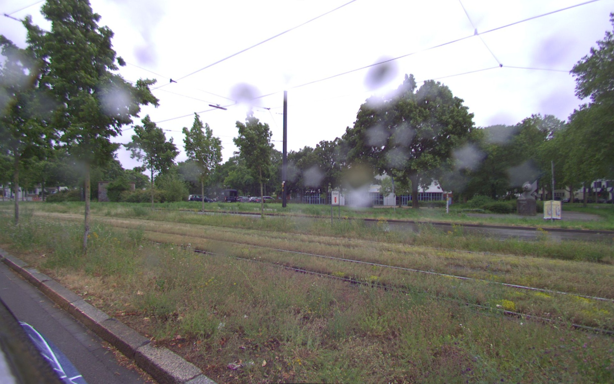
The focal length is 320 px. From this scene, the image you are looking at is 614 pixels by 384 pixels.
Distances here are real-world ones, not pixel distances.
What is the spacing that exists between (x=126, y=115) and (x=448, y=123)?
993 inches

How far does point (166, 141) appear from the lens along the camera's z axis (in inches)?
980

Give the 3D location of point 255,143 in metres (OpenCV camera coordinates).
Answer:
(-2.51, -2.43, 16.96)

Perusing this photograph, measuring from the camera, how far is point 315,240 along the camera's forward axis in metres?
10.6

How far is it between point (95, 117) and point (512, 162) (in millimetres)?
51808

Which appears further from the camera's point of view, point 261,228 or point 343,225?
point 261,228

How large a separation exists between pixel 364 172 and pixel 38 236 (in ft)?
85.8

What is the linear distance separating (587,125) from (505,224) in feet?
70.6

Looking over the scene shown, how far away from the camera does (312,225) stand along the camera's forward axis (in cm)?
1437

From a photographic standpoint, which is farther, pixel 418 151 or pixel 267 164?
pixel 418 151

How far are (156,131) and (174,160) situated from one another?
249 cm

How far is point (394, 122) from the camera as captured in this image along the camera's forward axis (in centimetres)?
2908

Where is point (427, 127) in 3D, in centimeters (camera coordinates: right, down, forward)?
(1010, -496, 2578)

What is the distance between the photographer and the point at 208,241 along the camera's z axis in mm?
10267

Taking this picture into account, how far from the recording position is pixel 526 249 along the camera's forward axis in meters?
8.27

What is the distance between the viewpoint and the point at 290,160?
53485 millimetres

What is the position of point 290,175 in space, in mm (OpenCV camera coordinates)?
(-1872, -2382, 52049)

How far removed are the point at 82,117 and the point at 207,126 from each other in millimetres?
13622

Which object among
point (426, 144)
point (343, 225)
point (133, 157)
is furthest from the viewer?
point (426, 144)

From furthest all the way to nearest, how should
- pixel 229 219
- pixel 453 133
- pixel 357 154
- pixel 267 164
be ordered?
pixel 357 154, pixel 453 133, pixel 267 164, pixel 229 219

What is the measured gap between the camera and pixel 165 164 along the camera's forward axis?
24216 millimetres

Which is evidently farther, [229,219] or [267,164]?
[267,164]

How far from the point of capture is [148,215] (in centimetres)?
2133
